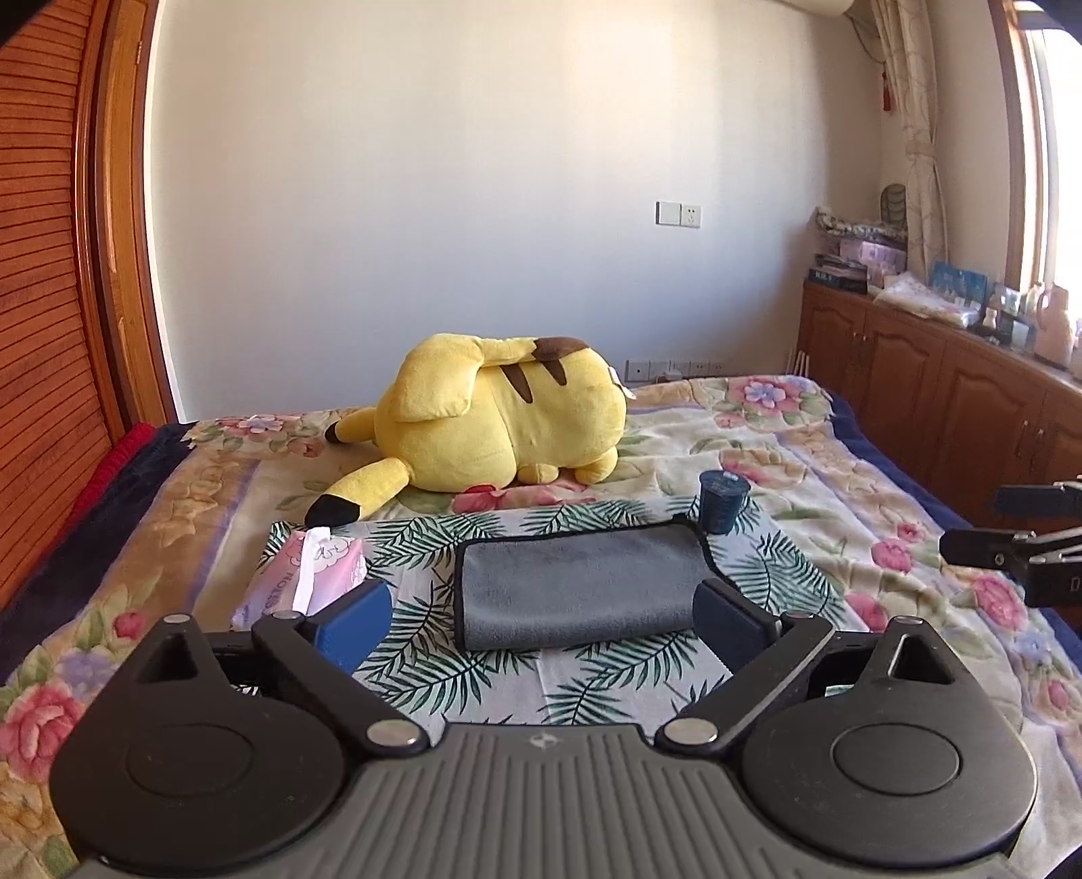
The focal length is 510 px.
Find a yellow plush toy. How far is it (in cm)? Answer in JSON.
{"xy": [501, 420], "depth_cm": 70.0}
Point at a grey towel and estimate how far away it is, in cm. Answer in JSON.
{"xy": [582, 582], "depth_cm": 50.6}
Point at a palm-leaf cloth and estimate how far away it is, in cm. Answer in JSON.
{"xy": [596, 683], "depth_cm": 40.3}
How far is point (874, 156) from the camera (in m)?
1.415
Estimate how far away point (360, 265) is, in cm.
143.6
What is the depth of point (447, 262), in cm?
148.5
